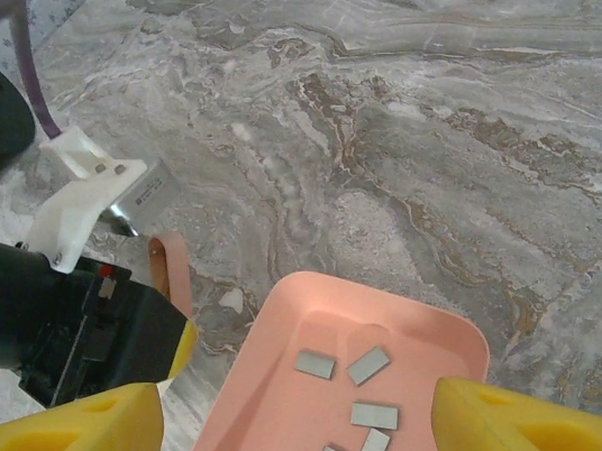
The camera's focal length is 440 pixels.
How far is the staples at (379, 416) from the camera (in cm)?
25.8
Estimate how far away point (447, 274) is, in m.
0.297
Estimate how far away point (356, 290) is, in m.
0.269
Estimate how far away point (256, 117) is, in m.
0.435
